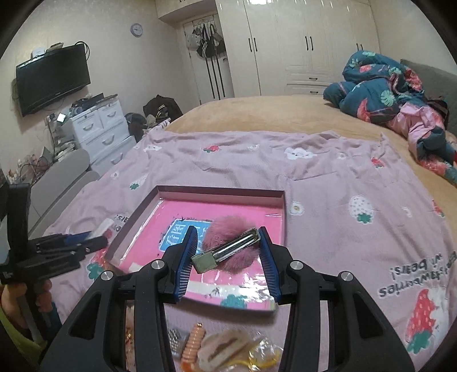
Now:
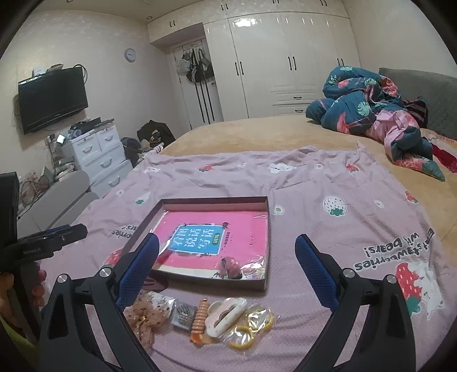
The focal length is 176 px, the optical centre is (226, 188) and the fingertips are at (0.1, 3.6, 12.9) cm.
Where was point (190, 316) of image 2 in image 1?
[181, 341]
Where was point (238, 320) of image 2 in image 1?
[237, 354]
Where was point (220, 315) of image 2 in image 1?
[216, 348]
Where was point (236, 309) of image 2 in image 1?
[236, 344]
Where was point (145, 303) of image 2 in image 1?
[129, 321]
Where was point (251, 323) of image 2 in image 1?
[252, 359]
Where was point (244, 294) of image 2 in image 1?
[248, 320]
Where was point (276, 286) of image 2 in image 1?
[287, 311]
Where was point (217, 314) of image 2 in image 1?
[213, 347]
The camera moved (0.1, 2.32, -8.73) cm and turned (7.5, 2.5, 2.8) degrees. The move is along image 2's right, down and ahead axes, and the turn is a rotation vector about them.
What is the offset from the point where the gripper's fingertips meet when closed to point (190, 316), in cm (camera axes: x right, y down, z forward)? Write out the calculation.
In image 1: (181, 341)
Lens distortion: too large to triangulate
Depth by eye ≈ 21.2 cm
Right of the camera ≈ -5.5 cm
Down from the camera ≈ 19.5 cm
Offset = (right, down, depth) - fingertips = (-5.5, 19.5, 21.2) - (0.1, 3.6, 12.9) = (-5.6, 15.9, 8.3) cm
Would closing now pinch that exact spot? no
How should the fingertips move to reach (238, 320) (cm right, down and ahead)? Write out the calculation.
In image 1: (237, 354)
Lens distortion: too large to triangulate
Depth by eye ≈ 19.8 cm
Right of the camera ≈ 1.6 cm
Down from the camera ≈ 19.0 cm
Offset = (right, down, depth) - fingertips = (1.6, 19.0, 19.8) - (0.1, 3.6, 12.9) = (1.5, 15.4, 6.9) cm
Would closing now pinch that exact spot? no
